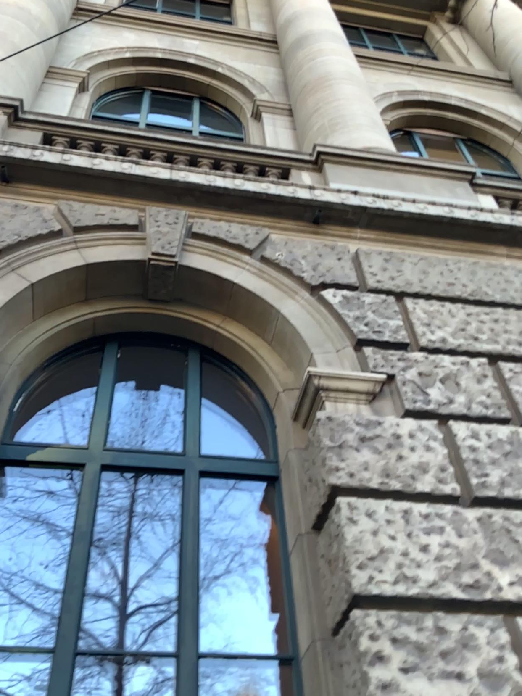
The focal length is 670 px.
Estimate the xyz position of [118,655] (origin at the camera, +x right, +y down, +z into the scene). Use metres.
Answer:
(-0.63, 1.36, 2.99)

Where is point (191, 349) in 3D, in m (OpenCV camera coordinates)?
(-0.47, 0.01, 4.47)

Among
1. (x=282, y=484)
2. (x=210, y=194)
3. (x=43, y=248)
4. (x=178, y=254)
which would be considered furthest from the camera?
(x=210, y=194)

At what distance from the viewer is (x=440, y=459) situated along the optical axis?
3.30 metres

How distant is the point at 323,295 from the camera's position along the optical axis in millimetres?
4099

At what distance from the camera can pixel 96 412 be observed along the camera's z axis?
381cm

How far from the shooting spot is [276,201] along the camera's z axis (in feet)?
15.4

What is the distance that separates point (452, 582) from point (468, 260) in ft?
8.21

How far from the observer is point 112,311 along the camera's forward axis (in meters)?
4.17

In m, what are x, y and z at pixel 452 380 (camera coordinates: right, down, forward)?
(1.06, 0.18, 3.73)

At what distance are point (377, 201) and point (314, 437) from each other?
6.77ft

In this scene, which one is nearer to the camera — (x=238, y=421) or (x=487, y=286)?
(x=487, y=286)

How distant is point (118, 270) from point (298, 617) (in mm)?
2294

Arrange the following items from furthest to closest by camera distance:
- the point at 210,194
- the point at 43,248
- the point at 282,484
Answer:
the point at 210,194 → the point at 43,248 → the point at 282,484

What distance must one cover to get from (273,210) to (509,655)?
310cm

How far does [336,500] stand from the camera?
3.05 m

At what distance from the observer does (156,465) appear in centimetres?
367

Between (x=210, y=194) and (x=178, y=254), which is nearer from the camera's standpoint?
(x=178, y=254)

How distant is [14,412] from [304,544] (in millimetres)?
1948

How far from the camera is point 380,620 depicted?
262 centimetres

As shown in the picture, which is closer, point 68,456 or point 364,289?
point 68,456

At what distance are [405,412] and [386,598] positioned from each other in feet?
3.58

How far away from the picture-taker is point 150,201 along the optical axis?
14.7 ft
